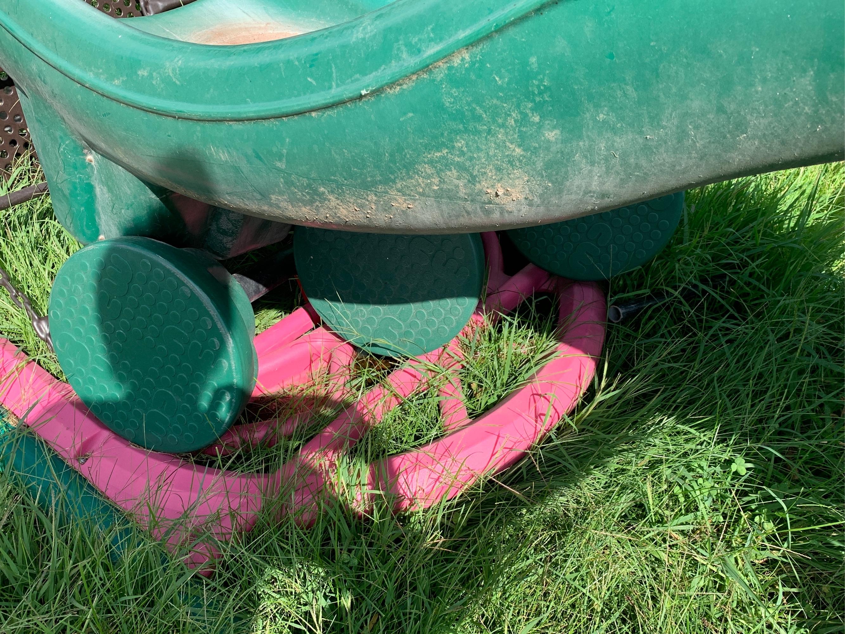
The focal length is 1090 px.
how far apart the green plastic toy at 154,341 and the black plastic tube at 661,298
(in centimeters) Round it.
Approx. 68 centimeters
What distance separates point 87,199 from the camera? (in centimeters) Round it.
Approx. 127 centimeters
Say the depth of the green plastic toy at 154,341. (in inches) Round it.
Approx. 49 inches
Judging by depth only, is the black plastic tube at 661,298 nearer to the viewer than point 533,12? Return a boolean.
False
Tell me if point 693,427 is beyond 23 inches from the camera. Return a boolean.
True
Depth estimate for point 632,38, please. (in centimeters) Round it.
Approx. 91 centimeters
